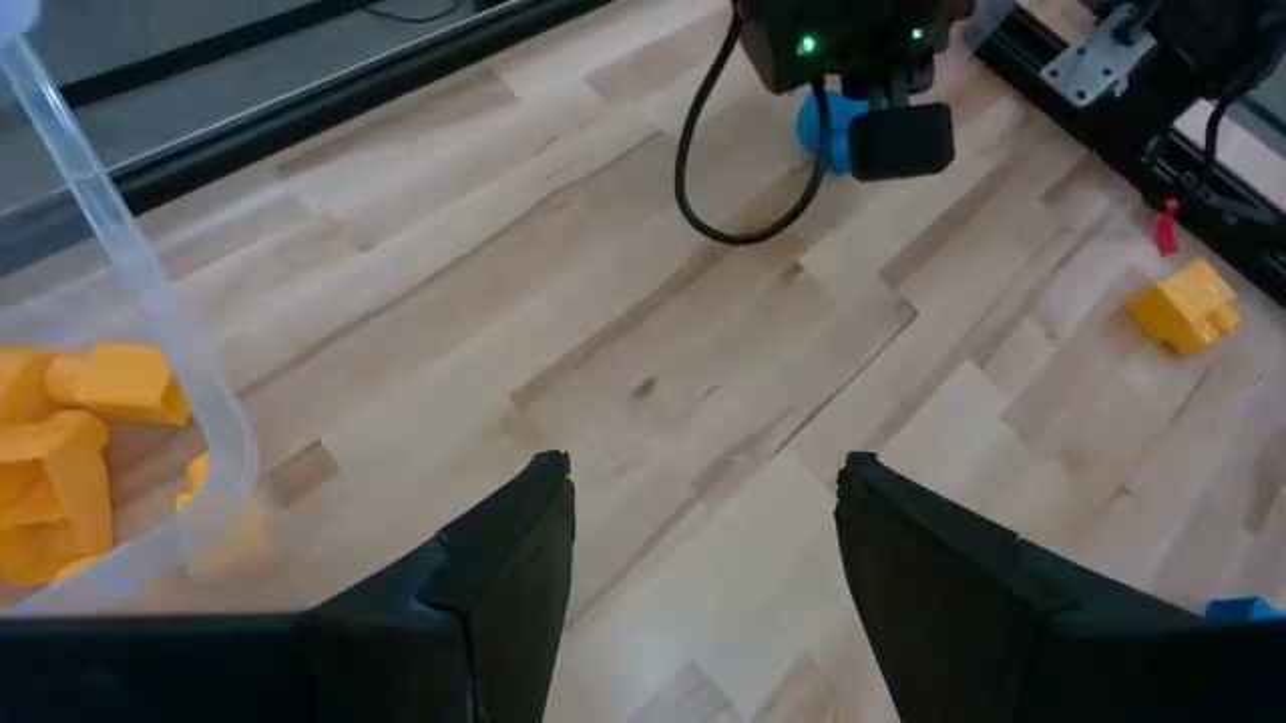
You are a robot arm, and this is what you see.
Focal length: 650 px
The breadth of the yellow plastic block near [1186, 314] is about 7 cm.
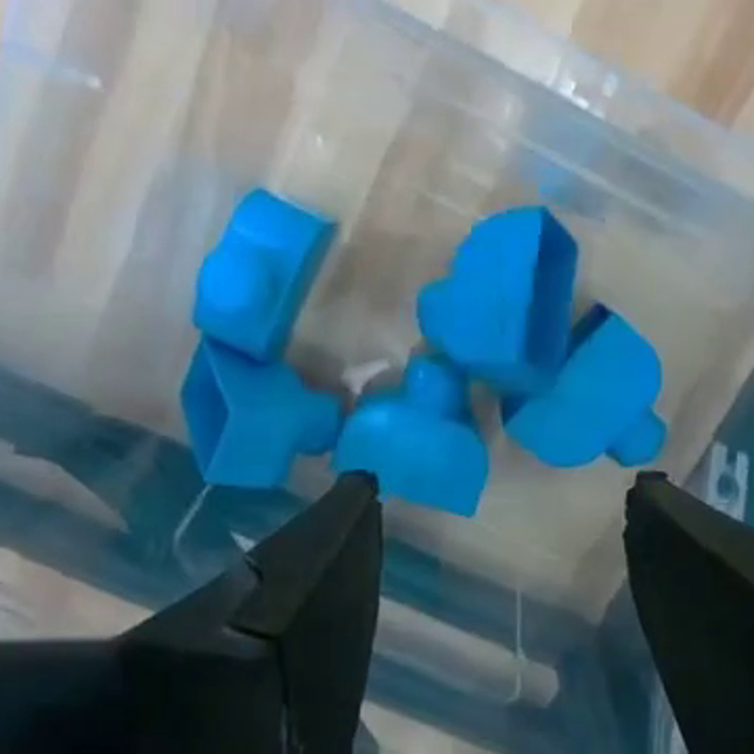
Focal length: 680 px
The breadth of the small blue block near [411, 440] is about 5 cm.
